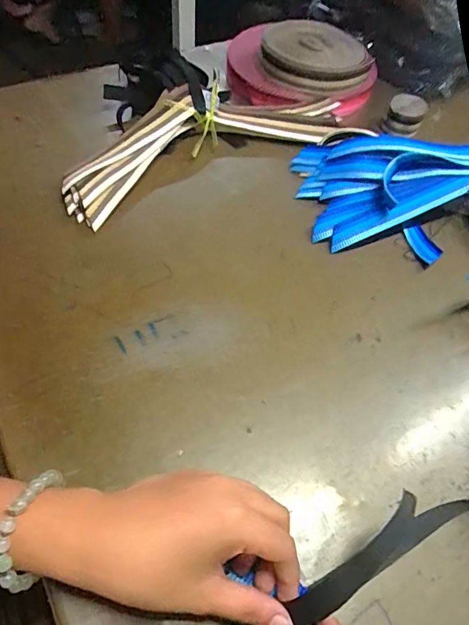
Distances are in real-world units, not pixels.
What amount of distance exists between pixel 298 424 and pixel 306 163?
0.303m

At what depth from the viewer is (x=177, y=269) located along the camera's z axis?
41.2cm

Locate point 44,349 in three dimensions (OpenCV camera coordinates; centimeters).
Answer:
(-15.3, 3.0, 35.7)

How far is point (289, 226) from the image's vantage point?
18.07 inches

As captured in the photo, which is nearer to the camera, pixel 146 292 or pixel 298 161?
pixel 146 292

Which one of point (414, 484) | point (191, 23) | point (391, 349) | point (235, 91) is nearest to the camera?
point (414, 484)

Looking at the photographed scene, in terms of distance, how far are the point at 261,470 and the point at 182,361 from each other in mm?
104

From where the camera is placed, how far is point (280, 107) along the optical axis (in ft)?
1.799

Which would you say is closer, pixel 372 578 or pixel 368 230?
pixel 372 578

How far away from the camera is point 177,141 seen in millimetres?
513

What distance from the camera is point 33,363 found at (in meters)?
0.349

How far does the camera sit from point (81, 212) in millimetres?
436

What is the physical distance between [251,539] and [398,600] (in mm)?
123

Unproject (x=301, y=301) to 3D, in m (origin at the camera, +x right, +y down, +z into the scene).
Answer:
(0.061, -0.010, 0.403)

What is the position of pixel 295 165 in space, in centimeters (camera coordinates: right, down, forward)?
(6.9, -16.8, 50.7)

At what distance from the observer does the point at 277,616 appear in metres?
0.251

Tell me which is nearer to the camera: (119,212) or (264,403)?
(264,403)

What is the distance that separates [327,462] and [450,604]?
0.110 m

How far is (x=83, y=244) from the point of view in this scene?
0.423 m

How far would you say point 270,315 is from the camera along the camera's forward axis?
390 mm

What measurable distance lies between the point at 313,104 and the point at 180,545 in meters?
0.508

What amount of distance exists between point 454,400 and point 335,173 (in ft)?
0.845

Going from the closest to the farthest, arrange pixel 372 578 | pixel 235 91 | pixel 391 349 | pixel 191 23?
pixel 372 578 < pixel 391 349 < pixel 235 91 < pixel 191 23
